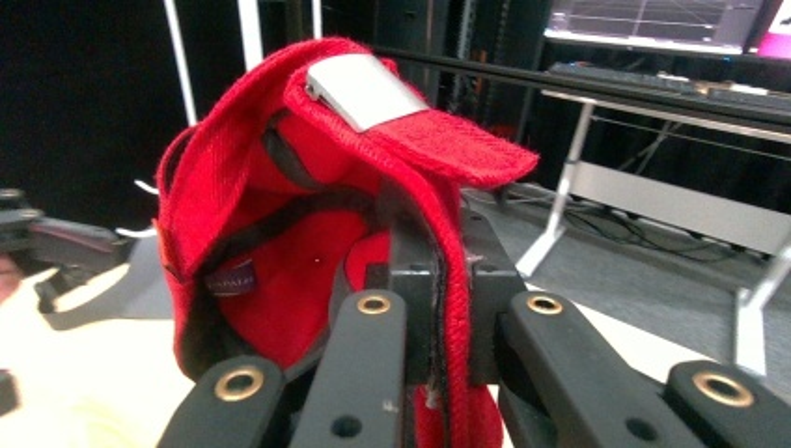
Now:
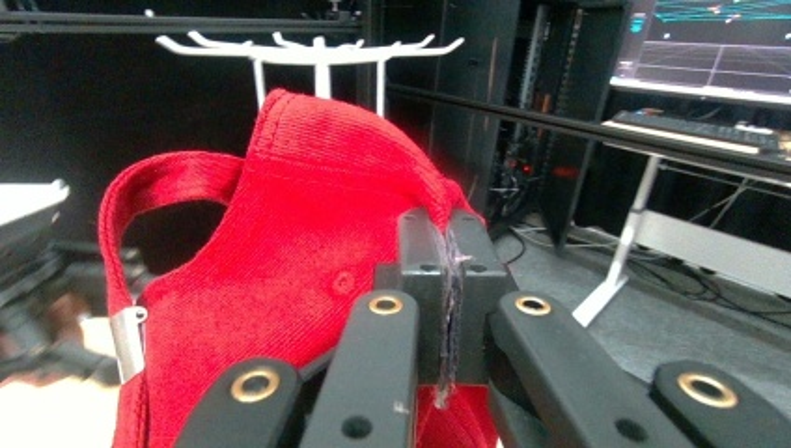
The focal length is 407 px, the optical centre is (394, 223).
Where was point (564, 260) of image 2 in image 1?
[506, 215]
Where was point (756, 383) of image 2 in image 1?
[676, 312]
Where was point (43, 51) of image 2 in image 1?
out of view
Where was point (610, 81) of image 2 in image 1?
[545, 33]
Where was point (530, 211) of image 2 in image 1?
hidden
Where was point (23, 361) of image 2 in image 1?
out of view
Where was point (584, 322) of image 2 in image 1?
[529, 271]
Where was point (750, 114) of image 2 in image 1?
[670, 64]
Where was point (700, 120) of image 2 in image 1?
[627, 70]
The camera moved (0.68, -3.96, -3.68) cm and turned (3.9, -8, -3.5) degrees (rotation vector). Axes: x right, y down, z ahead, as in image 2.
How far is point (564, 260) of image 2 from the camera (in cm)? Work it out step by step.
Match in image 1: (506, 215)
Lens distortion: small
Corrected for the turn = (506, 215) rotated by (-3.9, 8, 3.5) degrees = (570, 252)
Disparity in y = 252 − 260 = -8 px, too small to triangulate
Depth by eye ≈ 196.5 cm
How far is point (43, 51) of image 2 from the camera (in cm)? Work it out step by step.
Match in image 1: out of view, so can't triangulate
Depth by eye ≈ 93.0 cm
